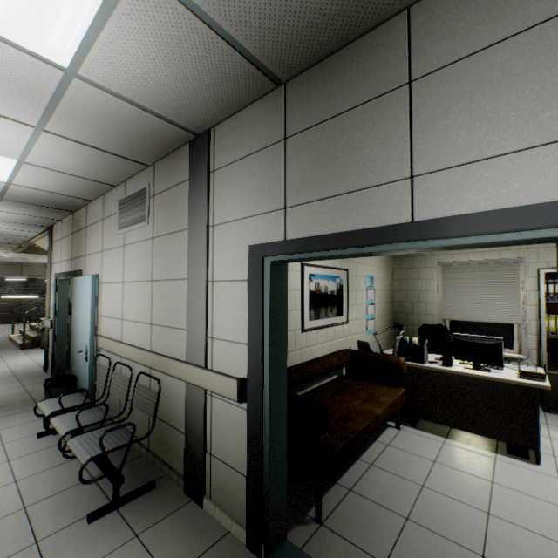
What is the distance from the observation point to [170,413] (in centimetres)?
281

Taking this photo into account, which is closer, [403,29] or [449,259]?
[403,29]

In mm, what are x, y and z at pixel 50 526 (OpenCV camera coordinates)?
(-1794, 1938, 2188)

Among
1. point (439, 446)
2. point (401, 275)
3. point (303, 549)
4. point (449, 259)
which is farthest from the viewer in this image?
point (401, 275)

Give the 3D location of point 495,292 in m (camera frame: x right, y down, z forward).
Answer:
(3.96, 0.25, 5.10)

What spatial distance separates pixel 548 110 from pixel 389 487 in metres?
3.04

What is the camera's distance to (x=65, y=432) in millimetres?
2740

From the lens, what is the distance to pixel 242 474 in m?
2.11

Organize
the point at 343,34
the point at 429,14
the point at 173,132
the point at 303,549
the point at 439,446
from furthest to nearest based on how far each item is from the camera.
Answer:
the point at 439,446, the point at 173,132, the point at 303,549, the point at 343,34, the point at 429,14

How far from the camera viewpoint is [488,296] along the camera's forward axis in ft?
16.9

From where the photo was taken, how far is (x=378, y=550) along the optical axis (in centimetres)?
199

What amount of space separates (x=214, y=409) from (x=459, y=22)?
2.87m

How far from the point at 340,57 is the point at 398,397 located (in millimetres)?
3503

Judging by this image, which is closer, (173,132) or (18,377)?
(173,132)

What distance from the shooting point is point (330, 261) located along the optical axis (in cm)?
418

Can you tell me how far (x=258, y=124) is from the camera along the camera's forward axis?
2.12 metres

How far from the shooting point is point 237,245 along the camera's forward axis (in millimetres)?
2232

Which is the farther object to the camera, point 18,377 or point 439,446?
point 18,377

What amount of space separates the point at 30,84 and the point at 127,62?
2.64 feet

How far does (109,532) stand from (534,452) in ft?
13.7

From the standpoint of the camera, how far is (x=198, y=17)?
148 cm

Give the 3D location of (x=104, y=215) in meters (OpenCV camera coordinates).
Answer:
(-2.65, -0.96, 4.23)

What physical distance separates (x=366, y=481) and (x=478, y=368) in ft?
6.43
